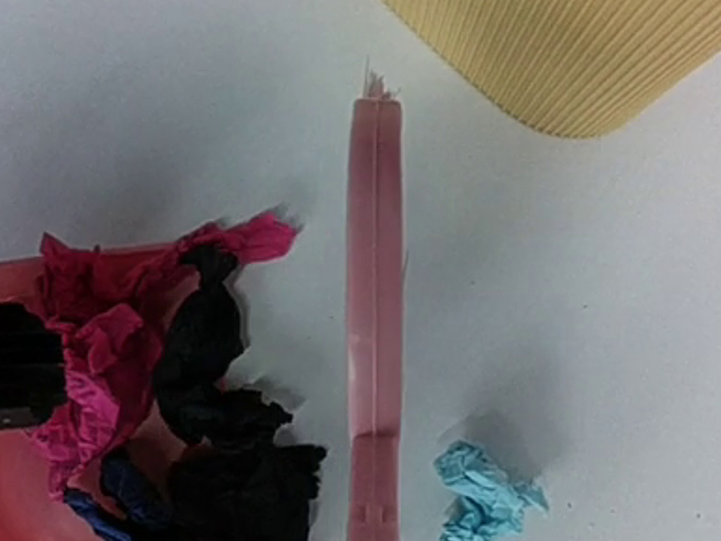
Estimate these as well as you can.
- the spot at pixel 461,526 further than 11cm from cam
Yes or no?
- Yes
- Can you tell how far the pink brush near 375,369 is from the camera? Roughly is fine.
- 11cm
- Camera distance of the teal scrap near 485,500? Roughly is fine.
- 25cm
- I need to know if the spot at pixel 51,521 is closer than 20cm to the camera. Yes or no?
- No
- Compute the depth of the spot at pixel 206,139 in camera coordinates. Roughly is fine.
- 29cm
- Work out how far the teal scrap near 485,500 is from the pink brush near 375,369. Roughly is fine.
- 17cm
